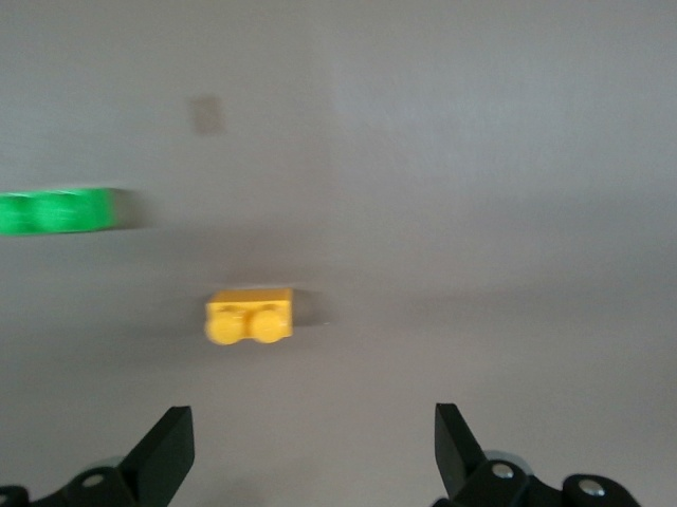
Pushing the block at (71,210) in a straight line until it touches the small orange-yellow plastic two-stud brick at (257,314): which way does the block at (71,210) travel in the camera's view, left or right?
right

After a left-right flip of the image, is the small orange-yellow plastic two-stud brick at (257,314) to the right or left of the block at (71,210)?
left

